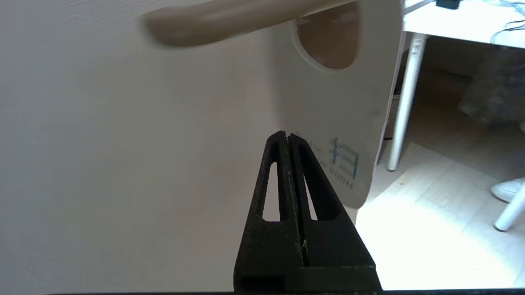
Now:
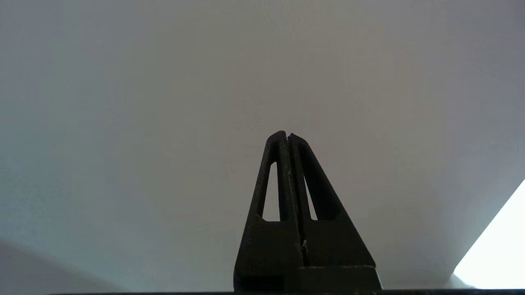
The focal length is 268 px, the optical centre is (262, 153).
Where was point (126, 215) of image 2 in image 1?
out of view
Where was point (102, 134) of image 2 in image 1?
out of view
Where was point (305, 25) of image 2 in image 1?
[68, 225]
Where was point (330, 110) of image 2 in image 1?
[136, 273]
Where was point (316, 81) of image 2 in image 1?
[107, 258]
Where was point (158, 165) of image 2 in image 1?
out of view
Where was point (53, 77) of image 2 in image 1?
out of view
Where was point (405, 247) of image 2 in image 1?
out of view
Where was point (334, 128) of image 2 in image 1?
[150, 283]
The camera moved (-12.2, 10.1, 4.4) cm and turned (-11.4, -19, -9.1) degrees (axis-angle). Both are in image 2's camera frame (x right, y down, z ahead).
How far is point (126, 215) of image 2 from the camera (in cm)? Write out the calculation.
Same point in image 1: out of view, so can't triangulate
Estimated depth ~ 43.7 cm
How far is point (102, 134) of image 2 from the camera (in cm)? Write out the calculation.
Same point in image 1: out of view, so can't triangulate
Estimated depth ~ 30.4 cm
